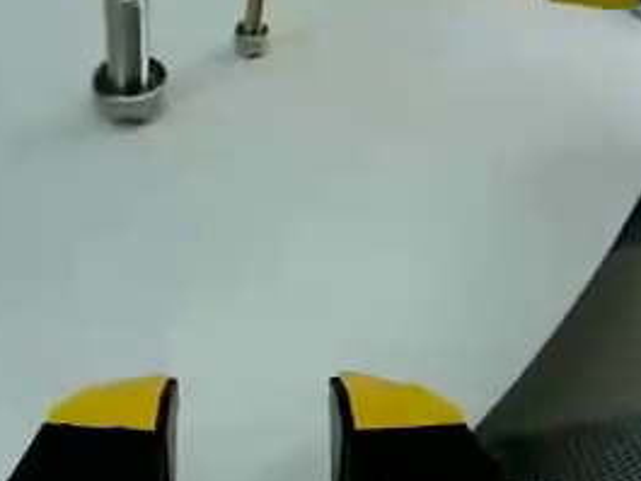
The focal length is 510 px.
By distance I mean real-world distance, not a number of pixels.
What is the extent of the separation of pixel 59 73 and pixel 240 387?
0.189 meters

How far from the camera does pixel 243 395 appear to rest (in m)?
0.172

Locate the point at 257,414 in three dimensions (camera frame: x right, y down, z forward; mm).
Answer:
(-20, 61, 170)

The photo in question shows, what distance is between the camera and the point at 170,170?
0.716 ft

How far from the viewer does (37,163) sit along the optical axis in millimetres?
202

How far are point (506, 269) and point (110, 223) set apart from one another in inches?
6.96

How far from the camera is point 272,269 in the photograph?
203mm

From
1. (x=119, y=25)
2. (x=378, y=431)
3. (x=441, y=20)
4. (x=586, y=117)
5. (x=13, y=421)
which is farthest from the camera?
(x=441, y=20)

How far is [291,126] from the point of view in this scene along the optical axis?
250 mm

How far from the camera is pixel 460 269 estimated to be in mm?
224

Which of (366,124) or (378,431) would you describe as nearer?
(378,431)

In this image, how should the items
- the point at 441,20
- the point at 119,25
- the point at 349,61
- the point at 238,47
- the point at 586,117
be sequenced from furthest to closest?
the point at 441,20
the point at 586,117
the point at 349,61
the point at 238,47
the point at 119,25

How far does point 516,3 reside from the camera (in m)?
0.411

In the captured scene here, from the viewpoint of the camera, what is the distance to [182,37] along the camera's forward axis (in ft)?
0.897

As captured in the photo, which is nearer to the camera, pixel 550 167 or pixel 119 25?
pixel 119 25

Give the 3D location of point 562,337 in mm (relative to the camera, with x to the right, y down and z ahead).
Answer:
(110, 47, 213)

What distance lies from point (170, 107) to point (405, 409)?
194mm

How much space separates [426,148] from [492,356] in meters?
0.115

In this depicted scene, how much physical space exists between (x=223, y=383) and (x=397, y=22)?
273 mm

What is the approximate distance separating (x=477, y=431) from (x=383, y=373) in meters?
0.045

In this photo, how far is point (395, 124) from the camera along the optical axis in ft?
0.885

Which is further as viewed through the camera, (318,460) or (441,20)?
(441,20)

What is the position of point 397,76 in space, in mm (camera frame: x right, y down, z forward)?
(49, -97, 296)
